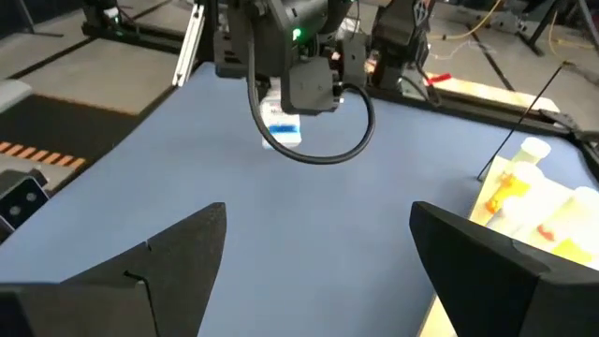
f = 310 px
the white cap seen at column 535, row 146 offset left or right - Right by 26.1 cm
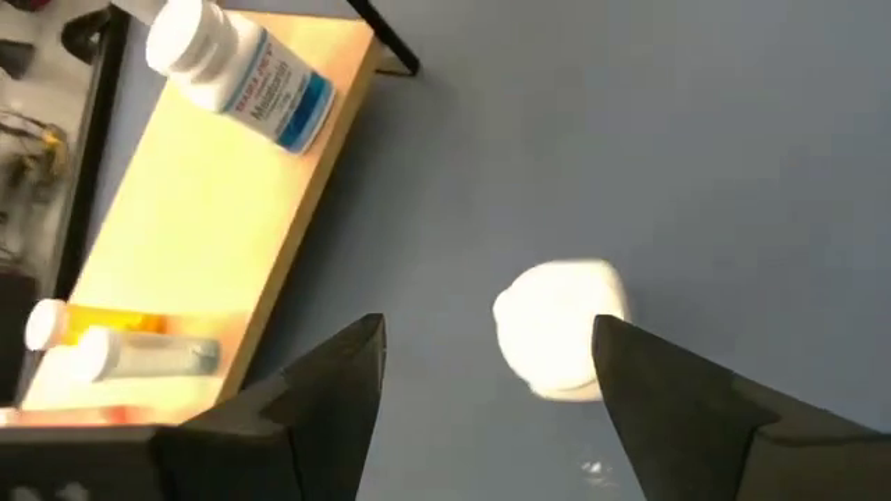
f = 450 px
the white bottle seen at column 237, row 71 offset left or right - Left by 11.2 cm
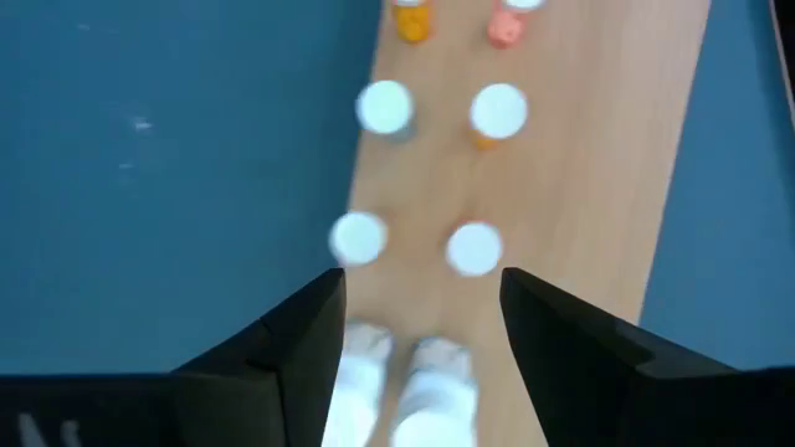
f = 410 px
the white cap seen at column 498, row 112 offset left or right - Right by 4.0 cm
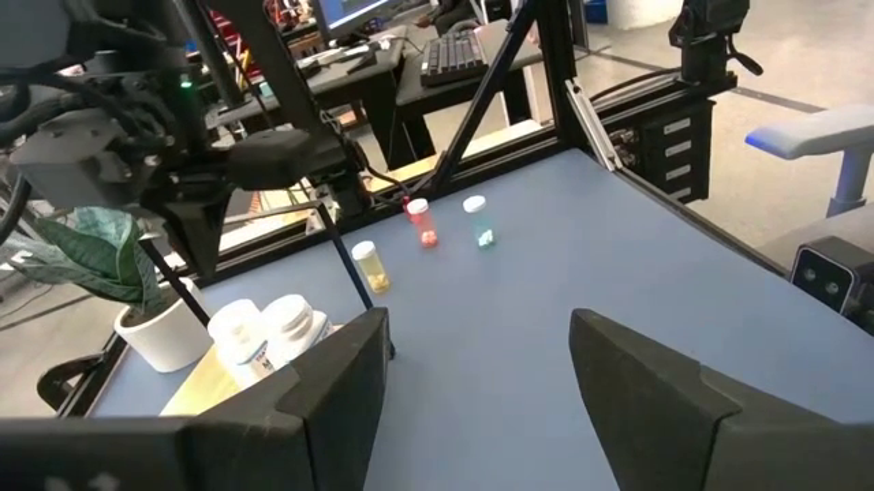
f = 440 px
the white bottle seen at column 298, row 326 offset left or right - Left by 11.7 cm
